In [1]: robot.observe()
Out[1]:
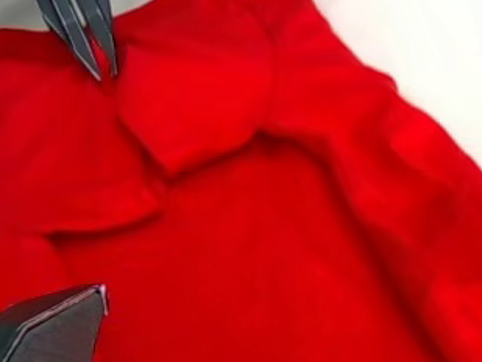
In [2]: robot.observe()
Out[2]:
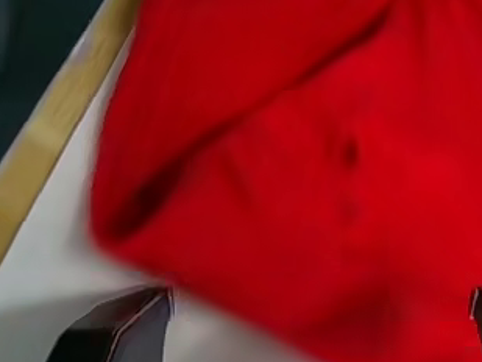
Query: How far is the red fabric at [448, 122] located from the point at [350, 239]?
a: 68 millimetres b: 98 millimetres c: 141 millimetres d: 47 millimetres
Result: d
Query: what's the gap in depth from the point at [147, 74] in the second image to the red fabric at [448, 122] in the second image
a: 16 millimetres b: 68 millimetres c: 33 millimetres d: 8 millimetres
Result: c
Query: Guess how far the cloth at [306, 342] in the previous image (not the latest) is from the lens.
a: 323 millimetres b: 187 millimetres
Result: b
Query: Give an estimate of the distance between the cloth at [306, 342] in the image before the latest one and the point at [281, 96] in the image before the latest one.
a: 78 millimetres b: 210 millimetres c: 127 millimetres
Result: c
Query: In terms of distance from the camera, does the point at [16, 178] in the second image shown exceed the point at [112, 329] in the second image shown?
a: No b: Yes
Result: b
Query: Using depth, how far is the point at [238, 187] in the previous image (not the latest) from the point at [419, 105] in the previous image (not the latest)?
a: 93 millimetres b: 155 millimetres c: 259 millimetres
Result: a
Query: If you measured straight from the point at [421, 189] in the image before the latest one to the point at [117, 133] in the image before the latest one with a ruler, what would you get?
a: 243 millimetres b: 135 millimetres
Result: b
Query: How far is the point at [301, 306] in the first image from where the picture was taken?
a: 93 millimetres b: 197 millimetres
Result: b
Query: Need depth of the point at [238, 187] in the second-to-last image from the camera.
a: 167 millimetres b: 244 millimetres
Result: b
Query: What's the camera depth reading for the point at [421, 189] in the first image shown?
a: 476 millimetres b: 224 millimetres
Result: b
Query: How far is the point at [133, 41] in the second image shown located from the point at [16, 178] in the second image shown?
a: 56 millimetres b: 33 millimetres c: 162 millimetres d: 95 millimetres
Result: b
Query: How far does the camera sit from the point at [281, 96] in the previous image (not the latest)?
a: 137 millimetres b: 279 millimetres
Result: b
